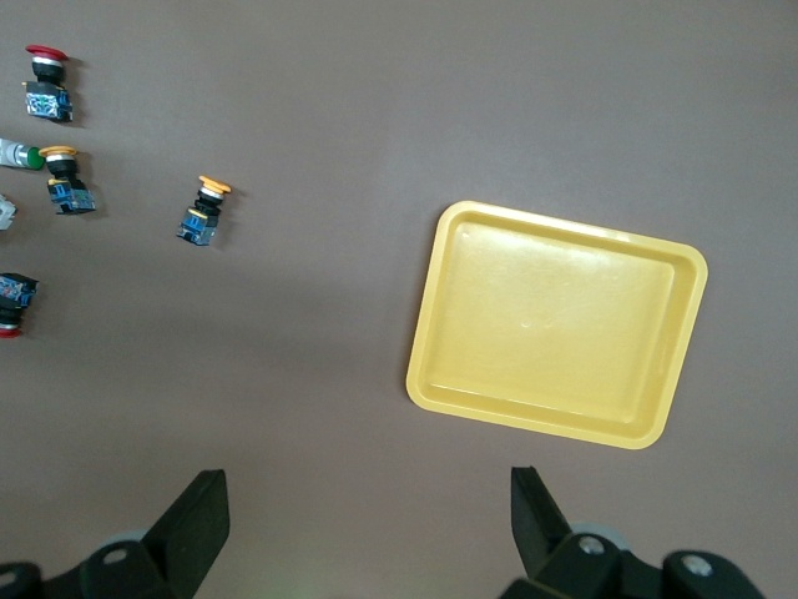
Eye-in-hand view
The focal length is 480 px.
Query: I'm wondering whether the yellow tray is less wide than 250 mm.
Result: no
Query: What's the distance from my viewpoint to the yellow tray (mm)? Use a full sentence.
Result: The distance from the camera to the yellow tray is 627 mm.
